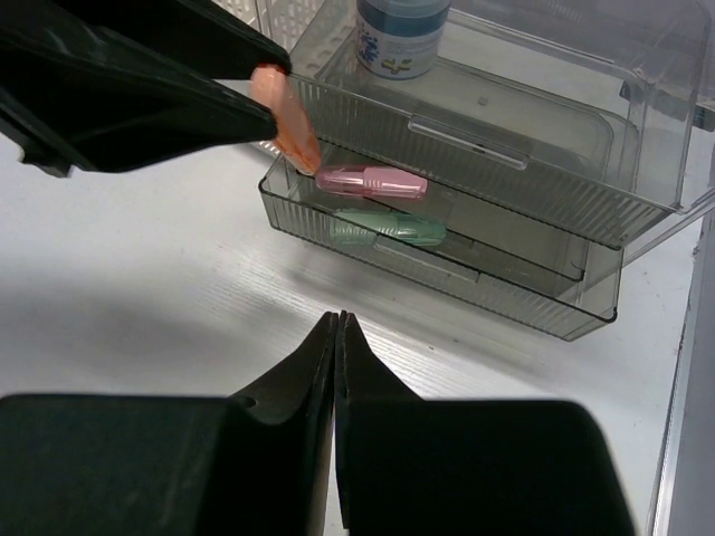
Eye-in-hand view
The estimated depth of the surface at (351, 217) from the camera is 32 centimetres.
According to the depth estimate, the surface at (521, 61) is 35 centimetres from the camera.
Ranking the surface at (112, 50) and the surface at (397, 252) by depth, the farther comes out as the surface at (397, 252).
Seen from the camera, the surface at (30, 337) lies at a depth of 35 centimetres.
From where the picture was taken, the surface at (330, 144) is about 32 centimetres away.
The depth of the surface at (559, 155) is 31 centimetres.
